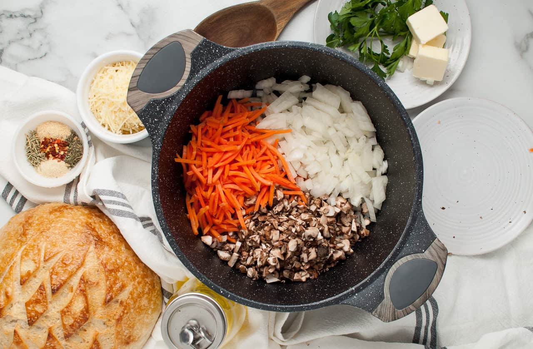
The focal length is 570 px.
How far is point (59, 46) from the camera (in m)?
0.71
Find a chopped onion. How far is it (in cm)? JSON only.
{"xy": [327, 142], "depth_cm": 63.5}
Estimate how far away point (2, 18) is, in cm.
71.4
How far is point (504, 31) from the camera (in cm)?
71.9
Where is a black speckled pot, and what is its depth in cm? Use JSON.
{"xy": [401, 218], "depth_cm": 59.4}
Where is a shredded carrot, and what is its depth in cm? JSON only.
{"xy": [230, 168], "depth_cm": 61.0}
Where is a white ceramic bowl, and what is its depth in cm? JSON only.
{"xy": [85, 94], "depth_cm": 66.4}
